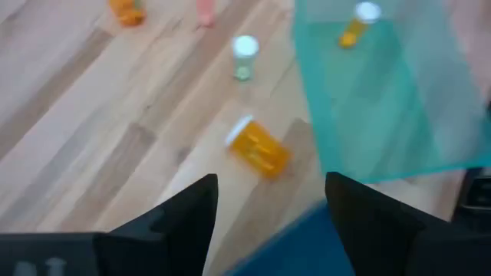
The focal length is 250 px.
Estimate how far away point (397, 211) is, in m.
0.067
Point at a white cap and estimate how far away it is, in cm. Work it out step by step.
Position in the image: (244, 44)
Edge pixels: (232, 46), (258, 46)
Apparent span = 258 − 232 = 26 px
Actual span ≈ 2.9 cm
Distance = focal length × actual span ÷ apparent span = 250 × 2.9 ÷ 26 = 27.9 cm
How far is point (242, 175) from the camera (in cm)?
30.6
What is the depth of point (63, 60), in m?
0.322
